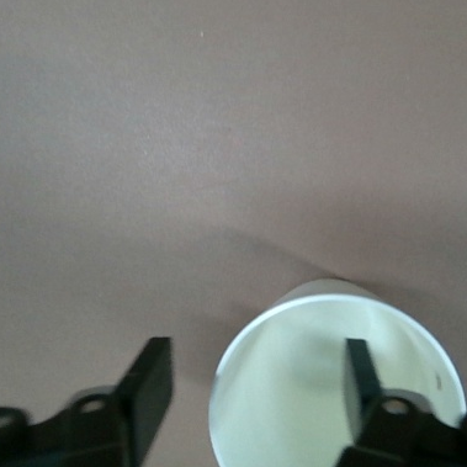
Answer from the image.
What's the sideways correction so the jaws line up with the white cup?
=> 0.007 meters to the right
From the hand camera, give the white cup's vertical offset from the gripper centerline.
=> 0.028 meters down
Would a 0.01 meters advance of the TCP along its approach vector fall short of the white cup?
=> yes
